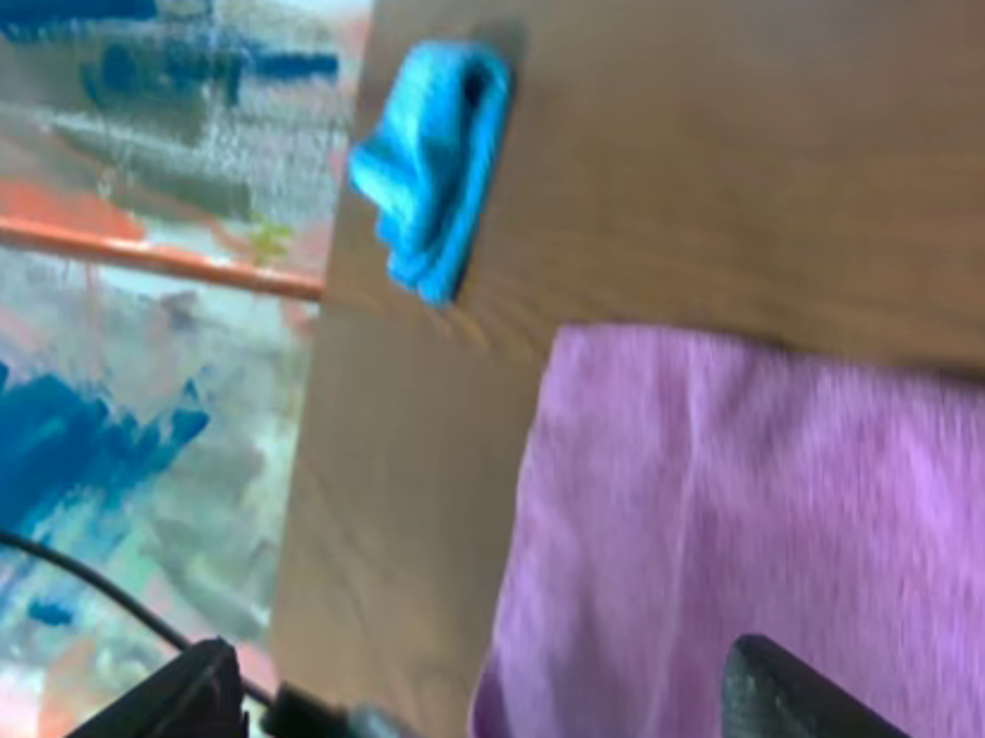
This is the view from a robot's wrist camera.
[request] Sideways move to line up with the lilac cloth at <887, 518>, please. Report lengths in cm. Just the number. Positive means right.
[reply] +10.7
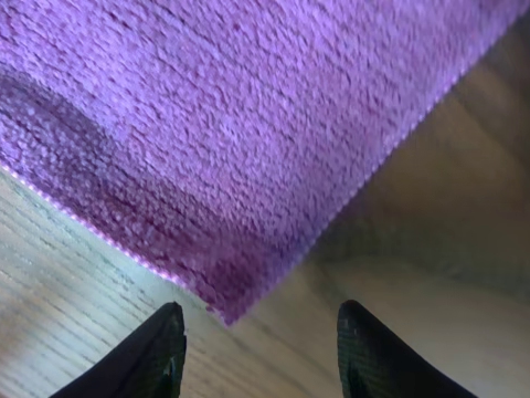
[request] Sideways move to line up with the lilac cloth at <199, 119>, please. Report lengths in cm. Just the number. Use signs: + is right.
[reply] -1.6
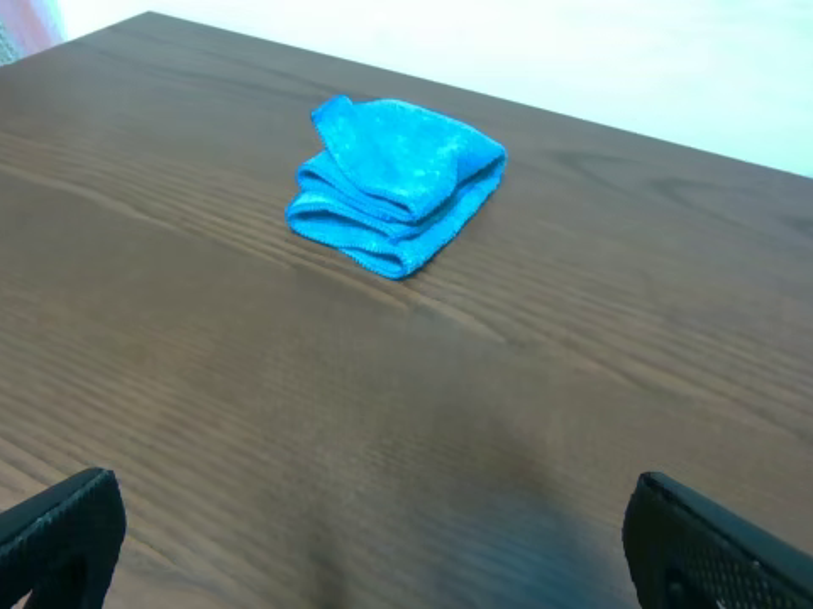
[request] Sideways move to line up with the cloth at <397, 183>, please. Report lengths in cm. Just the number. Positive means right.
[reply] +1.8
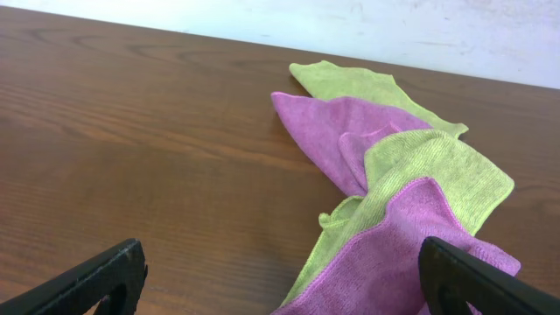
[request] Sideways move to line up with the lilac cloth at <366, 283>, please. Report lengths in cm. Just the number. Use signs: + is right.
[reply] +6.2
